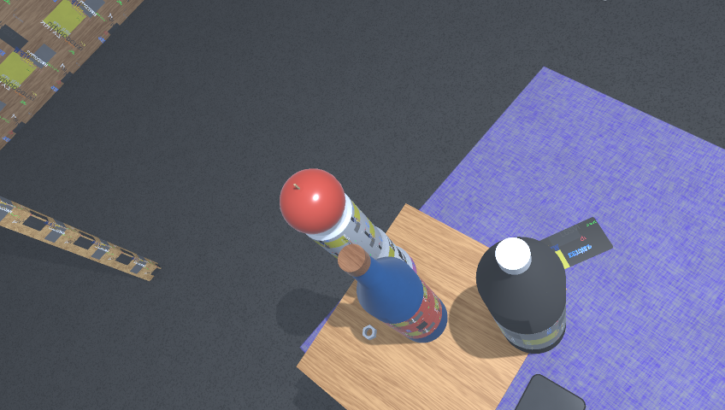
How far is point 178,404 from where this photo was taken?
63.88 inches

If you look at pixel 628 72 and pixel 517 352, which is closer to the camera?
pixel 517 352

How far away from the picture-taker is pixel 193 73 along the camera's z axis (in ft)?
7.401

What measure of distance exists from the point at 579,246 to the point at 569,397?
0.210 m

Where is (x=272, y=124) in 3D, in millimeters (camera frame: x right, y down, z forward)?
(-352, -315, 1966)

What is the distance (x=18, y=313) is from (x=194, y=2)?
1.602 m

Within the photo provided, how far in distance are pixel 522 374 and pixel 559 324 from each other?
0.472 feet

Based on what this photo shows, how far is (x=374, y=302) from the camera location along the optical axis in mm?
579

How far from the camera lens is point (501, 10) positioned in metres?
1.798

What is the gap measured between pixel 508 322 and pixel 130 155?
2050 millimetres

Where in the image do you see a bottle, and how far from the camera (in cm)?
(525,292), 47.3 cm

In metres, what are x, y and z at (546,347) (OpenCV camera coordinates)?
(0.241, 0.186, 0.659)

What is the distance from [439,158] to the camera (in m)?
1.647

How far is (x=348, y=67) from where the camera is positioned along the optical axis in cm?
194.4

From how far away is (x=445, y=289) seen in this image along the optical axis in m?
0.774

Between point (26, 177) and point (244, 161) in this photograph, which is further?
point (26, 177)

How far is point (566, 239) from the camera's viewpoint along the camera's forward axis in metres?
0.743

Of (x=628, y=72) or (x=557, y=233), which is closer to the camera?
(x=557, y=233)
